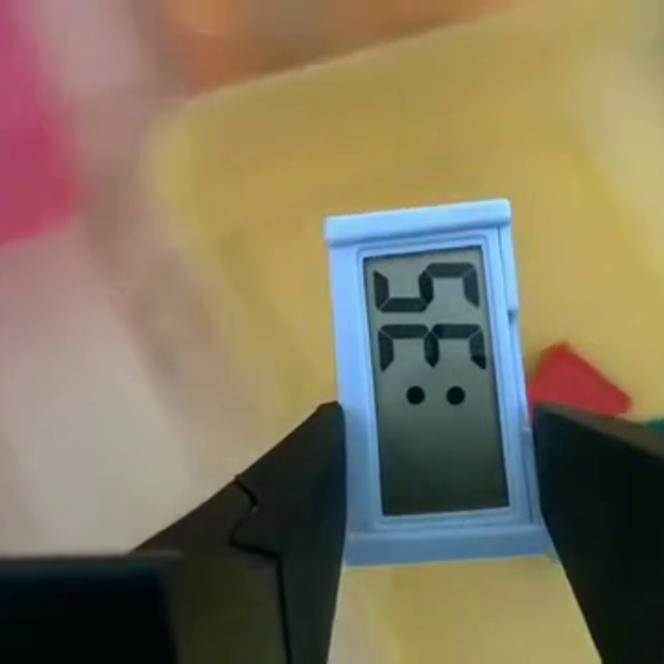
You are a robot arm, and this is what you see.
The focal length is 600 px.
<question>Which side edge of the image, right or left, would the display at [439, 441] reach if pushed sideways along the longest route out?</question>
<answer>left</answer>
<question>Which direction, right or left, would you tug the display to get it farther from the middle of the image?</question>
<answer>right</answer>
